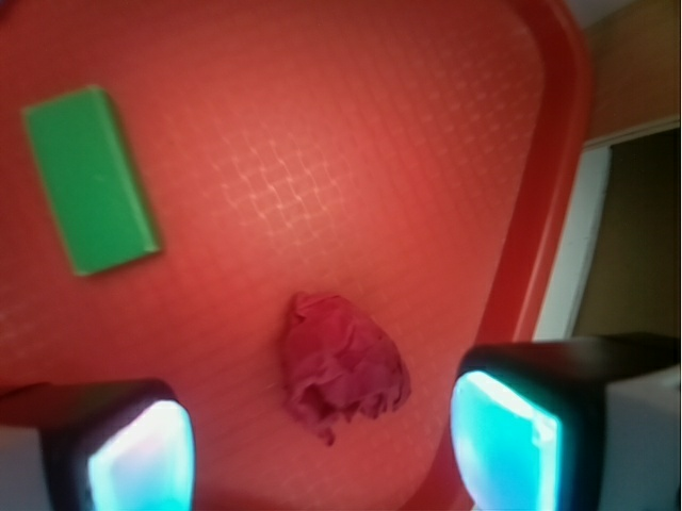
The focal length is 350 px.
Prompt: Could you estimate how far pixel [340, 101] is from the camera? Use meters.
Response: about 0.149 m

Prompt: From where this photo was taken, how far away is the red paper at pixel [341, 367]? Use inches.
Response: about 4.2 in

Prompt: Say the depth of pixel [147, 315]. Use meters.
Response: about 0.128 m

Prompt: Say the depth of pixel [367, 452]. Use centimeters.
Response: about 15.3 cm

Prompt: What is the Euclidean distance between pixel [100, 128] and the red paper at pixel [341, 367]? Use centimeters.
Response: about 11.2 cm

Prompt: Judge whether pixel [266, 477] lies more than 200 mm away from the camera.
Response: nope

